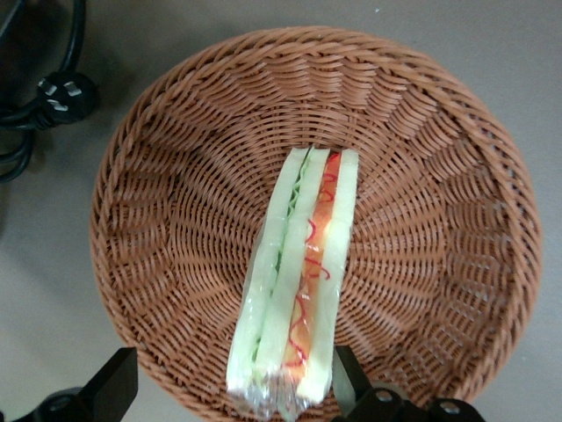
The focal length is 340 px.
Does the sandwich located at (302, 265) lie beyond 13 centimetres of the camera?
yes
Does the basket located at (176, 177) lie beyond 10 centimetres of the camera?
yes
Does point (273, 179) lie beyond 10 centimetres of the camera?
yes
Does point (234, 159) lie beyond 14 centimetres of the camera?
yes
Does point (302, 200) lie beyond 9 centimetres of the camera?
yes
